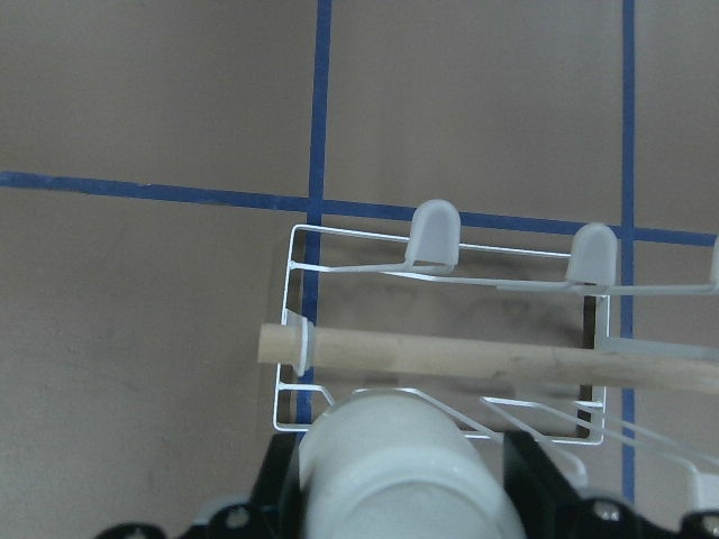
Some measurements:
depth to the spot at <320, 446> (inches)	6.2
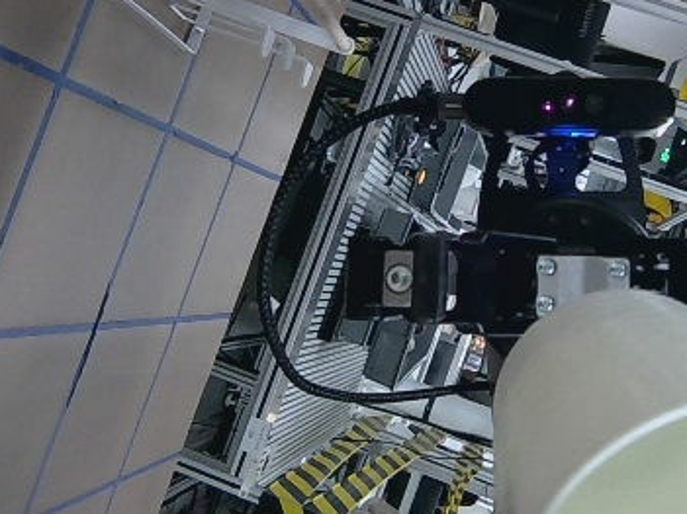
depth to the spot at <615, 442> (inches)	5.1
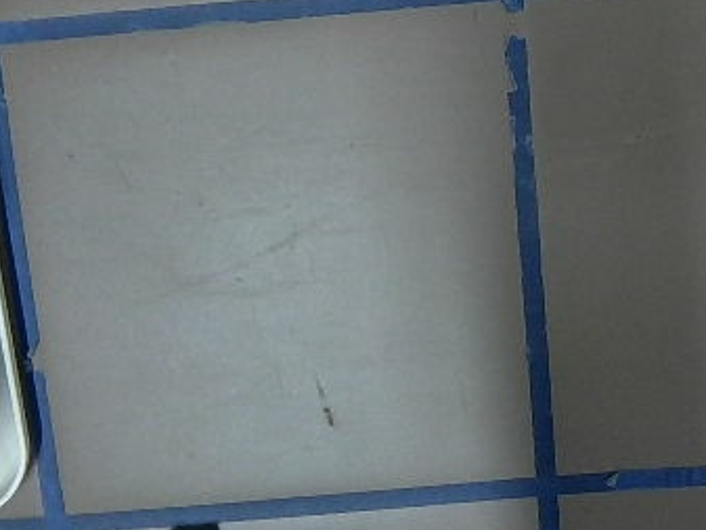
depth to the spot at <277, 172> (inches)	17.8
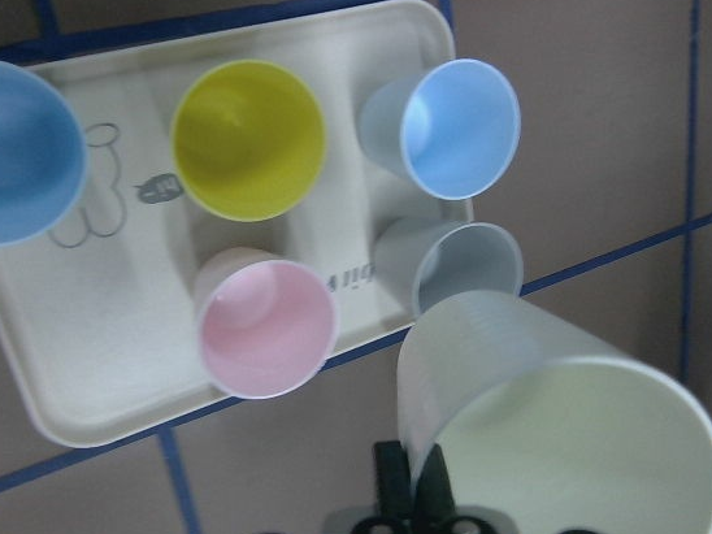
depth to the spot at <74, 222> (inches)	13.4
